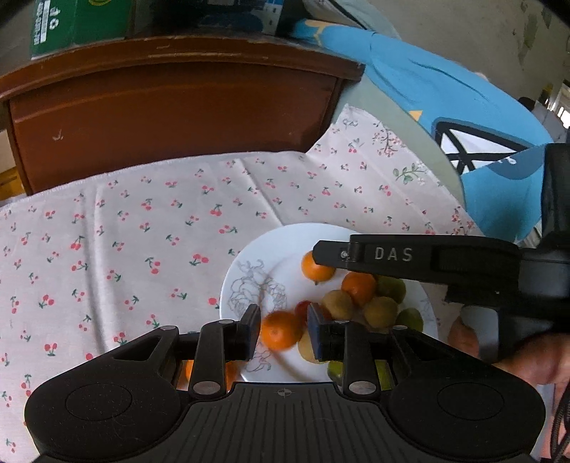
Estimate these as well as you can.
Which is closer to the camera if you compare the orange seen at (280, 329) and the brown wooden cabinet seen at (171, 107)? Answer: the orange
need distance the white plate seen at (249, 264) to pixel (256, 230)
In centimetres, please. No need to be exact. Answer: 6 cm
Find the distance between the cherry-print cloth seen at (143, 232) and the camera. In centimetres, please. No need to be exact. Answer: 24 cm
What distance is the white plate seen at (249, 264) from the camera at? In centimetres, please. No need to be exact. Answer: 23 cm
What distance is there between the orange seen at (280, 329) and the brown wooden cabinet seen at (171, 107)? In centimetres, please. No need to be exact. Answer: 27 cm
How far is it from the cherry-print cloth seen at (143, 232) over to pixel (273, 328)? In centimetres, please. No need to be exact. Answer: 16 cm
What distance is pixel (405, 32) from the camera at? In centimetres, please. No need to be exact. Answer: 63 cm
